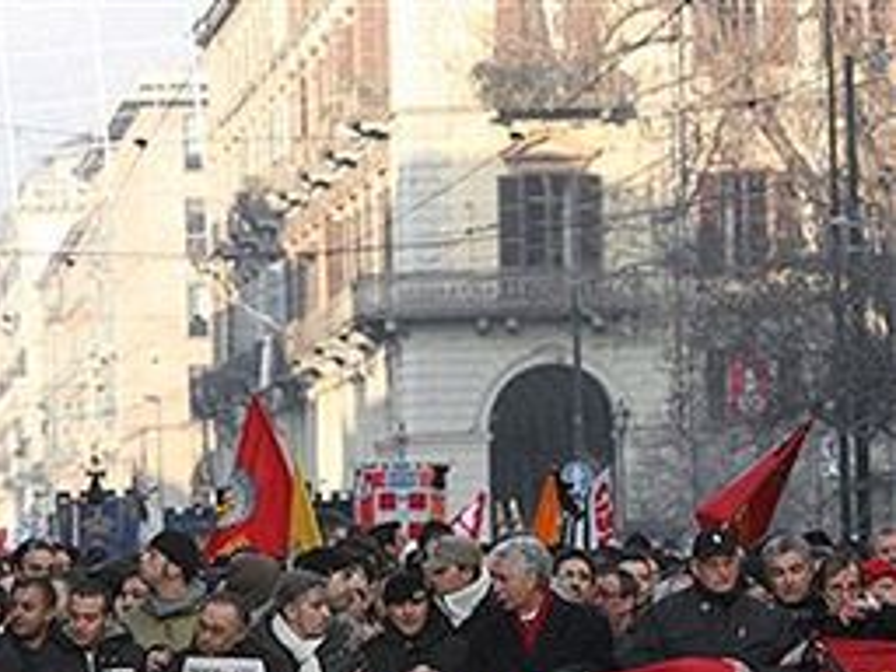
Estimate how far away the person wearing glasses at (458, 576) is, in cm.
1367.2
